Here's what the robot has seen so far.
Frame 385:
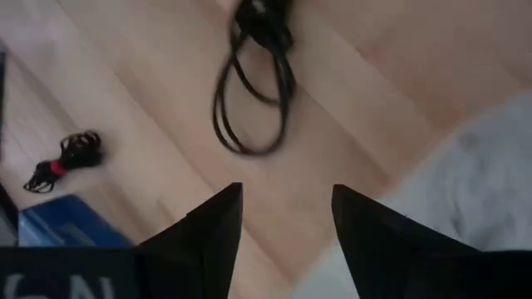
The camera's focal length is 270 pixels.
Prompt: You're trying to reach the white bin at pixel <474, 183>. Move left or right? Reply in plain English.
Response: Relative to the end effector, the white bin at pixel <474, 183> falls on the right.

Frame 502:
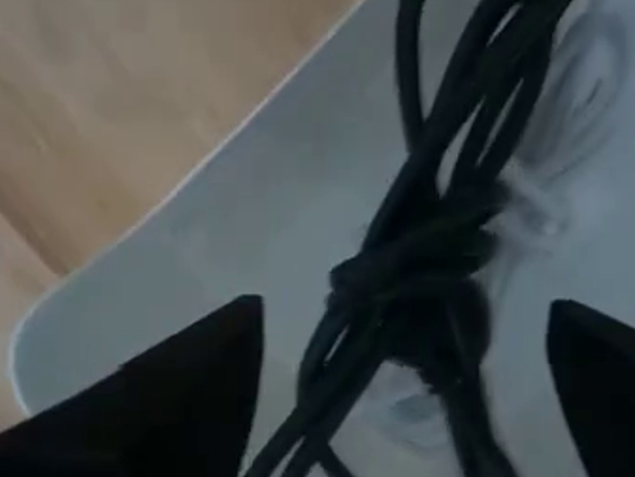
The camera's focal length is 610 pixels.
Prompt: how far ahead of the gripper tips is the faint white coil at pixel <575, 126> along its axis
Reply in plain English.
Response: Depth-wise, along the approach, the faint white coil at pixel <575, 126> lies in front of the fingers by 3.3 inches.

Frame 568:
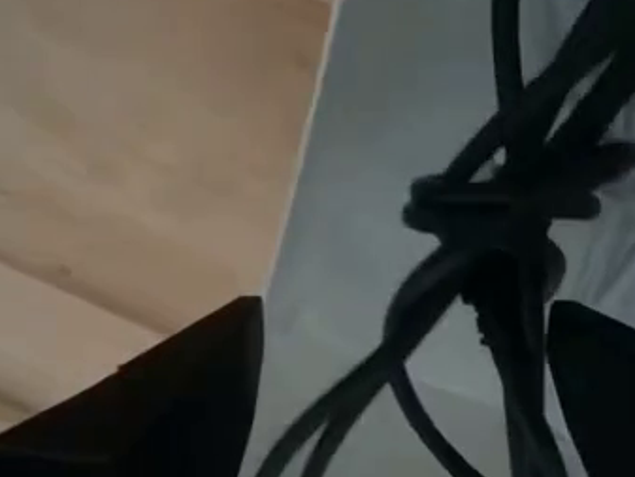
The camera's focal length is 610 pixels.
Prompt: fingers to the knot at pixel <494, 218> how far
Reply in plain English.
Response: The straight-line distance between the gripper tips and the knot at pixel <494, 218> is 1.1 inches.

